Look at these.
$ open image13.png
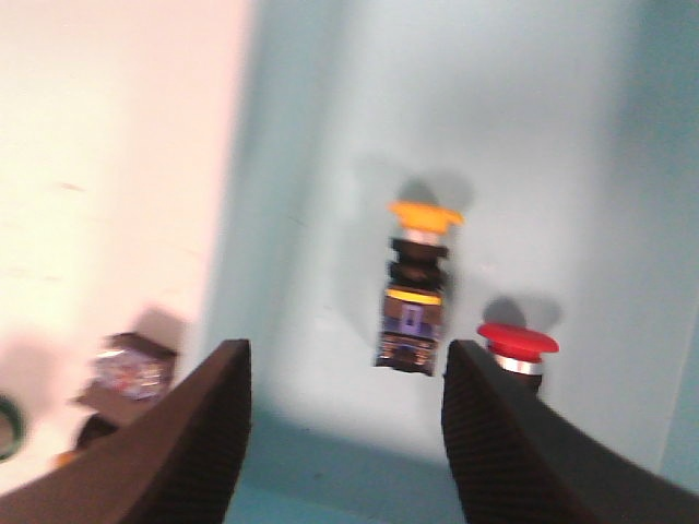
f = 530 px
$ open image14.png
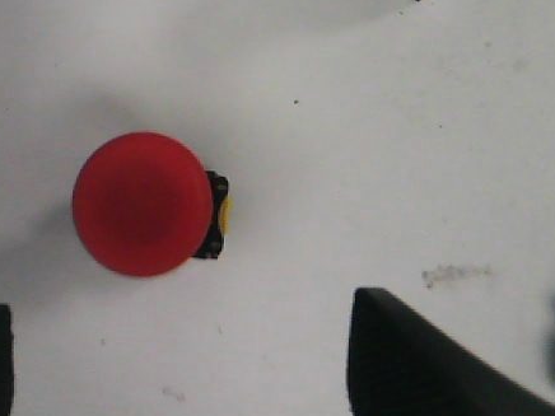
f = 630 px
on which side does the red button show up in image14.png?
left
